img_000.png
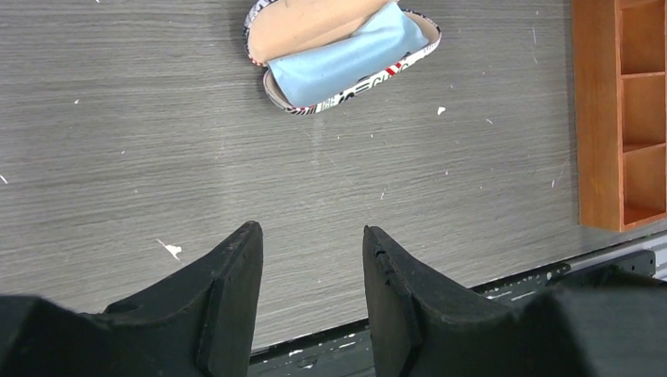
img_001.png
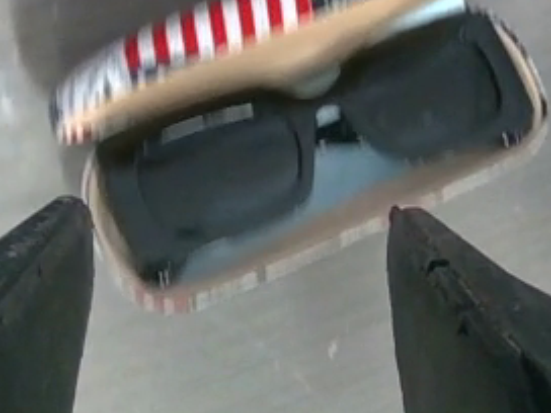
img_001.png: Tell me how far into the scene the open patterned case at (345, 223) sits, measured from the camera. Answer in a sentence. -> It's 286 millimeters away.
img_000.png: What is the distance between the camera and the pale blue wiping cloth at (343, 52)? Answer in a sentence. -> It's 335 millimeters away.
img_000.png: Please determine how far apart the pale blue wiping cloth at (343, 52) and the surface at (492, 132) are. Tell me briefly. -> Estimated: 199 millimeters.
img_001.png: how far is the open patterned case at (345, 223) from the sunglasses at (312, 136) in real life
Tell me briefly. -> Best guess: 30 millimeters.
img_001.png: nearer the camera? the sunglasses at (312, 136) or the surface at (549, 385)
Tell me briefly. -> The surface at (549, 385), by the look of it.
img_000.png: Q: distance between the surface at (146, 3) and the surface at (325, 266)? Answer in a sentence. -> I'd say 257 millimeters.
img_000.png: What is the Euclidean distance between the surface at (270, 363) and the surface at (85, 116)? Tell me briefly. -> Just about 249 millimeters.
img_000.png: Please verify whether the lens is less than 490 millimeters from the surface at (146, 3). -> Yes.
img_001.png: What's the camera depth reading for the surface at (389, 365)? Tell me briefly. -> Maybe 410 millimeters.
